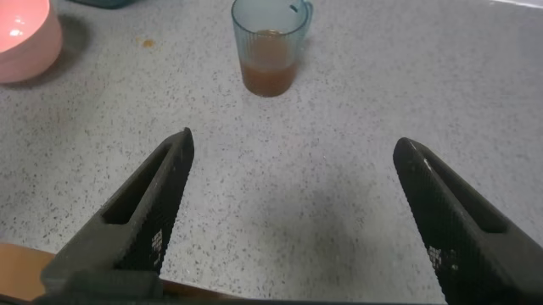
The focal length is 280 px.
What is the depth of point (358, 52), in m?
0.425
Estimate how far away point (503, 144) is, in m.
0.358
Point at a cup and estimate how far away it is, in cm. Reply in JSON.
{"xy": [271, 47], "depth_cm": 29.6}
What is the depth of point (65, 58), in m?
0.402
